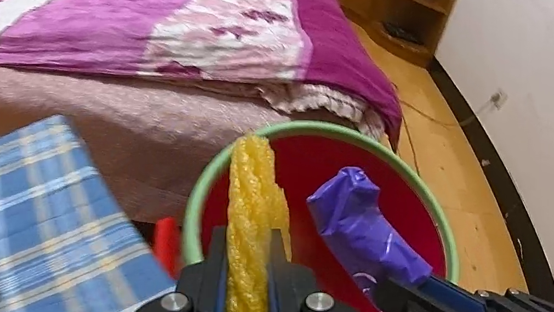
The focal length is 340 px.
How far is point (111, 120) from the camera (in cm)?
56.3
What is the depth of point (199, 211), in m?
0.265
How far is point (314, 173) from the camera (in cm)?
37.0
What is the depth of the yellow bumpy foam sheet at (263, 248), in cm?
11.2
